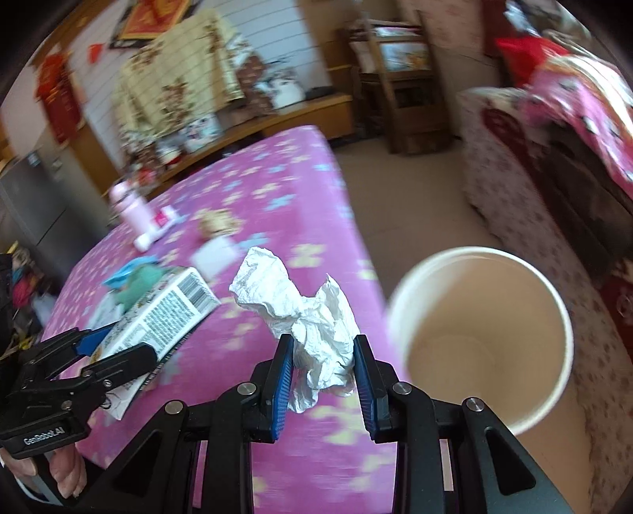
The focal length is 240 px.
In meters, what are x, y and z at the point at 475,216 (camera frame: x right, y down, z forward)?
(0.620, -0.256, 0.801)

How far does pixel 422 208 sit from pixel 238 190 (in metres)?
0.751

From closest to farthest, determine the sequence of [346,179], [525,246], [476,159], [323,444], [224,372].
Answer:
[323,444] → [224,372] → [525,246] → [476,159] → [346,179]

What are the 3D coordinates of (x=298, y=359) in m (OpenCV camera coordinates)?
(-0.010, 0.037, 0.110)

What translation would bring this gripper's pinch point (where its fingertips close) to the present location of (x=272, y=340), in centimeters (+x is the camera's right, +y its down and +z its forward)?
(-4.4, 1.9, 9.1)

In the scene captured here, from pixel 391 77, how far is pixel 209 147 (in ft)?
3.715

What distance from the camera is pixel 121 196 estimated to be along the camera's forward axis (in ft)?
1.266

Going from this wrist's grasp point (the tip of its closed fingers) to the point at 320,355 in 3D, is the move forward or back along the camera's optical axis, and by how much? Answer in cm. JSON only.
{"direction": "back", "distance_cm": 2.6}

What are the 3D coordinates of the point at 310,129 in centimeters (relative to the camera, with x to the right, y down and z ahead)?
(-2.4, -44.5, 61.9)

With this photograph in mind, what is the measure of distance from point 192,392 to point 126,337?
0.128 meters

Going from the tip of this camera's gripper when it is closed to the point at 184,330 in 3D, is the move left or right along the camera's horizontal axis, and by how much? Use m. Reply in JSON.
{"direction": "left", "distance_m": 0.085}

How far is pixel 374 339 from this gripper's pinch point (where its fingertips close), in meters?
0.079

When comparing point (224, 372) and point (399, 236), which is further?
point (399, 236)

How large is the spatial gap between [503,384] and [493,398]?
0.035 m

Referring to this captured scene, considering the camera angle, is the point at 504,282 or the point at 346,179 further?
the point at 346,179

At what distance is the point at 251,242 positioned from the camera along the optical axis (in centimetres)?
32.8

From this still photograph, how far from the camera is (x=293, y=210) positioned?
13.61 inches

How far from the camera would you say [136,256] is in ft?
1.541

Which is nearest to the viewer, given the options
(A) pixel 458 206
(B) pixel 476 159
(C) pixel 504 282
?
(C) pixel 504 282

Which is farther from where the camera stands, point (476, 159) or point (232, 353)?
point (476, 159)

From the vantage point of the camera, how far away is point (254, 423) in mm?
65

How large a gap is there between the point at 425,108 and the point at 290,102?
859mm

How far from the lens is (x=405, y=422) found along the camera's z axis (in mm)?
61

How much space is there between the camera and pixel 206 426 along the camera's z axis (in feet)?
0.201

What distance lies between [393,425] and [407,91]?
1602mm

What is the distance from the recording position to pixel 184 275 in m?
0.133

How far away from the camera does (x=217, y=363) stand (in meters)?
0.221
